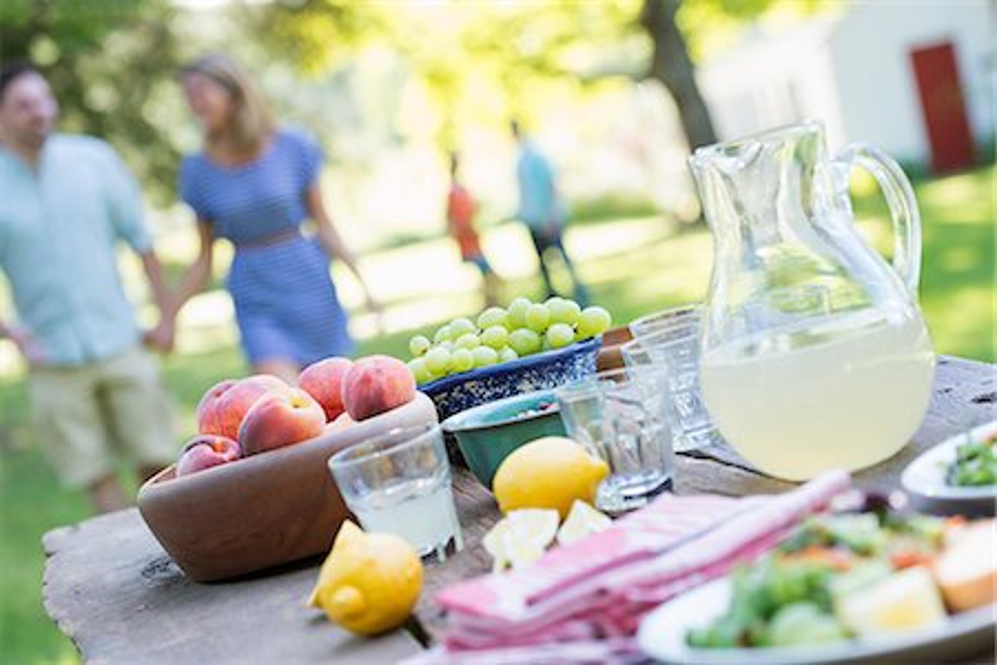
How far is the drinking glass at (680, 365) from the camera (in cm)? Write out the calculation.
Edge pixels: (658, 312), (679, 451)
True size ~ 16.8 cm
Size in the image = sqrt((679 - 658)**2 + (451 - 312)**2) = 141 px
Focal length ~ 1640 px
Distance = focal length * true size / size in the image = 1640 * 16.8 / 141 = 195.4 cm
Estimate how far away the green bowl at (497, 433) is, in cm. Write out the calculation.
Edge pixels: (462, 458), (558, 397)
True size ~ 13.4 cm
Size in the image = sqrt((558 - 462)**2 + (458 - 397)**2) = 114 px
Distance = focal length * true size / size in the image = 1640 * 13.4 / 114 = 192.8 cm
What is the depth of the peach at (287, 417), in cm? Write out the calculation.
Edge pixels: (237, 440), (325, 414)
True size ~ 10.6 cm
Size in the image = sqrt((325 - 237)**2 + (440 - 414)**2) = 92 px
Distance = focal length * true size / size in the image = 1640 * 10.6 / 92 = 189.0 cm
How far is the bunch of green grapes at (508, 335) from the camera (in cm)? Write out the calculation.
Edge pixels: (407, 363), (608, 311)
True size ~ 27.8 cm
Size in the image = sqrt((608 - 407)**2 + (363 - 311)**2) = 208 px
Distance = focal length * true size / size in the image = 1640 * 27.8 / 208 = 219.2 cm
